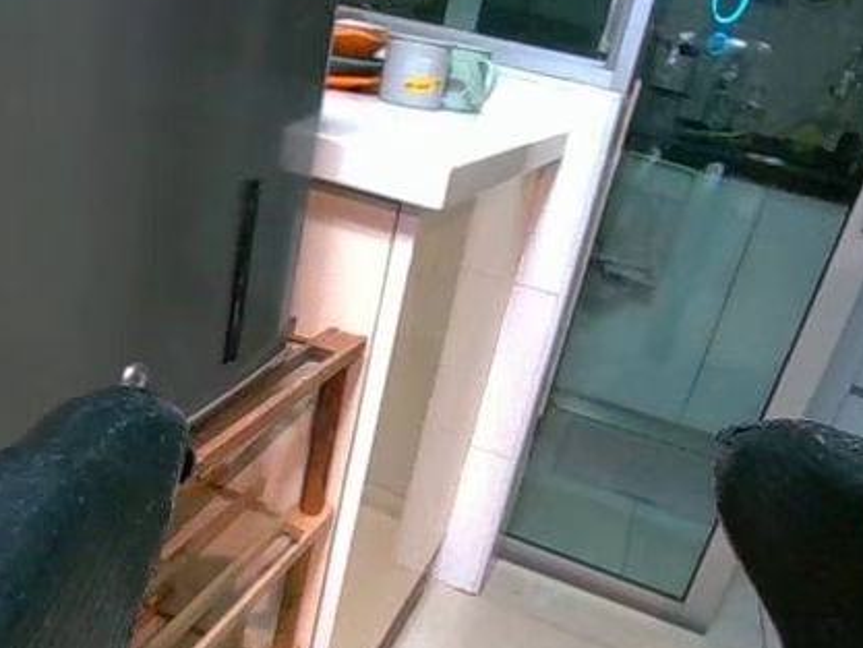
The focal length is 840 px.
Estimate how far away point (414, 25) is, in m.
1.13
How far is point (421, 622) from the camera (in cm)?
130.5
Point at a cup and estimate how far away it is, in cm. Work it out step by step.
Position in the image: (417, 69)
Edge pixels: (384, 66), (445, 78)
Apparent span = sqrt((445 - 384)^2 + (78 - 66)^2) = 62 px
Real span: about 7.4 cm
Distance from the camera = focal length * real span / apparent span = 840 * 7.4 / 62 = 100.3 cm
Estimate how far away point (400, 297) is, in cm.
72.4
